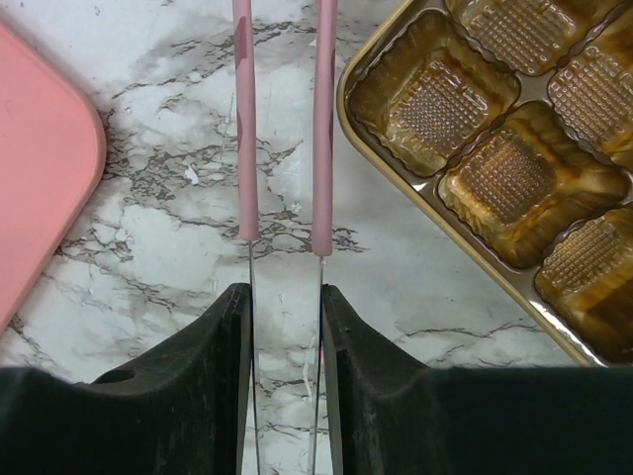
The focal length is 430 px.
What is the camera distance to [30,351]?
0.821ft

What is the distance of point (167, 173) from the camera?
215 mm

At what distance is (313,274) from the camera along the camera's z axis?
0.21 m

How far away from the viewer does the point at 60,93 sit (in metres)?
0.21

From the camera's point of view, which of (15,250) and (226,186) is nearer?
(226,186)

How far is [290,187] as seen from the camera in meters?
0.20

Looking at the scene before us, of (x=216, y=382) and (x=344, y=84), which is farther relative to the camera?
(x=344, y=84)

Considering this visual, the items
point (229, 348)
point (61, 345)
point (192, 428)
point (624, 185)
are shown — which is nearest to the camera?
point (192, 428)

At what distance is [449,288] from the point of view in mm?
200

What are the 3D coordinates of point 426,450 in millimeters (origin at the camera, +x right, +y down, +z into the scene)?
(9, 17, 34)

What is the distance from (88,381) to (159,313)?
68mm

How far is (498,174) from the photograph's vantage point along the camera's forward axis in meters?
0.18

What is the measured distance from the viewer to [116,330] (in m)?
0.24

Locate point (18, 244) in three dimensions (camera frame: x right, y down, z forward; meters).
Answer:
(-0.169, 0.004, 0.236)

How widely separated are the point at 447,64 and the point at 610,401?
166mm

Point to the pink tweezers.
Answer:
(246, 148)

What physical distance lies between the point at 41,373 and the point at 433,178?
0.17 metres

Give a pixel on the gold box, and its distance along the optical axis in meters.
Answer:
(523, 168), 0.179 meters

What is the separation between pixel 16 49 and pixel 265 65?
0.440 ft
